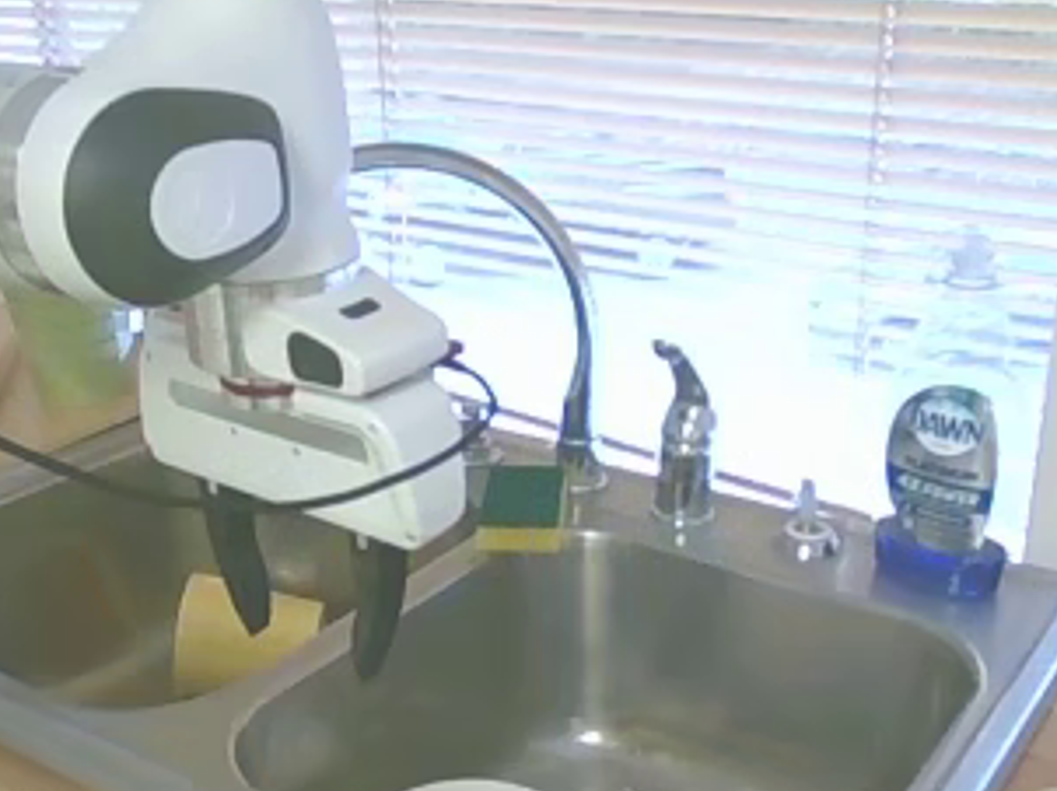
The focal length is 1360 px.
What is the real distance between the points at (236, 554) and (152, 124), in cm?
28.6
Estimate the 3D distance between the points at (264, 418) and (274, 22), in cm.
19.3
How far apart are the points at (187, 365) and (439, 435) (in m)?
0.151
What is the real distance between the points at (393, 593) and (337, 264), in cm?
17.4
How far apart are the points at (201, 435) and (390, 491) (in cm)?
13.5
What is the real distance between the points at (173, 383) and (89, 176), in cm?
21.5
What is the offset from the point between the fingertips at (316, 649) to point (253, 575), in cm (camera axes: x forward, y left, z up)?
0.3, 3.5, 4.0
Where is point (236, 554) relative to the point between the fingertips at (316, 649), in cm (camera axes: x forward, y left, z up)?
-0.6, 4.3, 5.2
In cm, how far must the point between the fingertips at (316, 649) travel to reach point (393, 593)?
7.6
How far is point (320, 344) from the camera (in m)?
0.607
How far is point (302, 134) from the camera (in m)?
0.592
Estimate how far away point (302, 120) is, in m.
0.590
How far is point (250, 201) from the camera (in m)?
0.553
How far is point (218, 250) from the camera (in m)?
0.547
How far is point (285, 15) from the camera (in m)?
0.573
